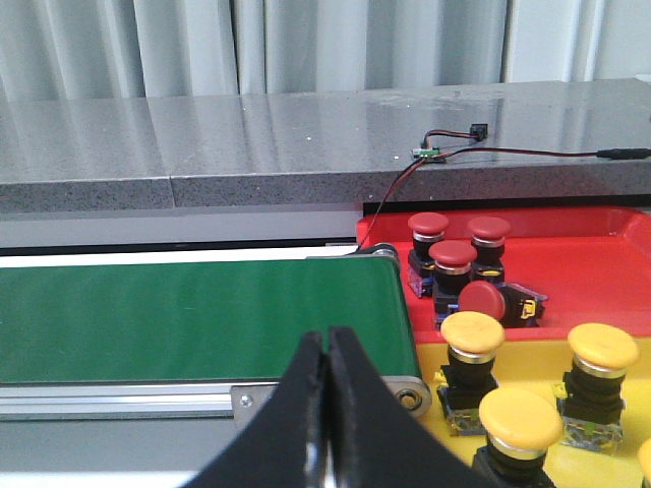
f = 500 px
To centre the yellow tray at (530, 365) in the shot, which way should the camera pan, left or right?

Right

If this photo were rotated 180 degrees, would the red tray at (584, 256) end up right of centre?

No

